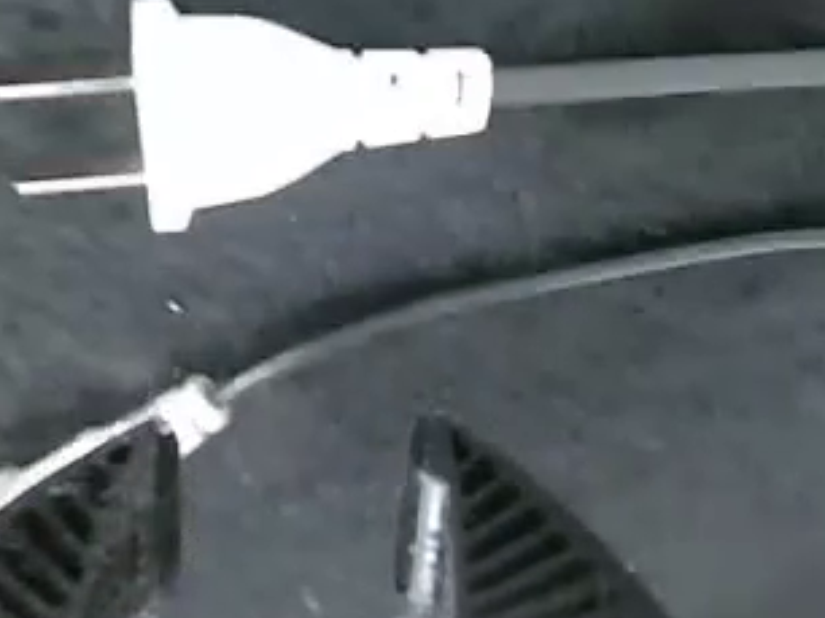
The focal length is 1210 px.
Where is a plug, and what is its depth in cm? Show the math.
Location: (243, 103)
Edges: (225, 204), (256, 20)
Apparent span = √((256 - 225)² + (204 - 20)²) = 187 px
True span ≈ 2.1 cm
Distance = focal length × true span / apparent span = 1210 × 2.1 / 187 = 13.6 cm
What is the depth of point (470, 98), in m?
0.135
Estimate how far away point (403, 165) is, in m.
0.146
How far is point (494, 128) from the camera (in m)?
0.144
